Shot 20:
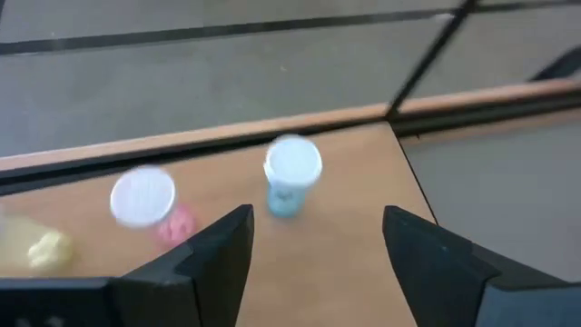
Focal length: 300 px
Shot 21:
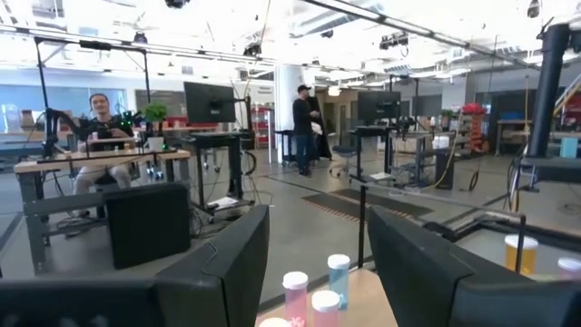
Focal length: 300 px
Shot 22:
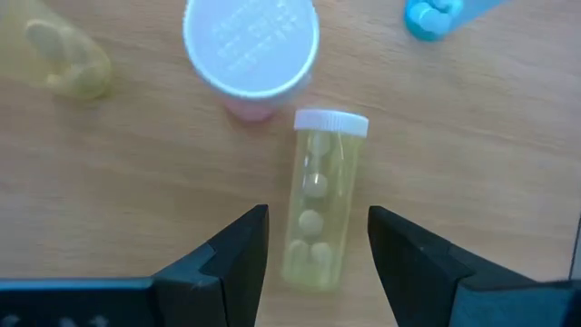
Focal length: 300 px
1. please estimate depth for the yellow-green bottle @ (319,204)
4.5 inches
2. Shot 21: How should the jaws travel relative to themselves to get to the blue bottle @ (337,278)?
1.7 inches to the right, then 7.7 inches down, then 7.6 inches forward
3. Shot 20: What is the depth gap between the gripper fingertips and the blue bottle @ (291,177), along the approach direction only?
1.2 inches
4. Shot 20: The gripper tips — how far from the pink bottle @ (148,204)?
2.8 inches
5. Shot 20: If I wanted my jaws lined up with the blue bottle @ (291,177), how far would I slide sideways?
0.4 inches to the left
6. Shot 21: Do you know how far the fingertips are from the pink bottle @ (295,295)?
9.2 inches
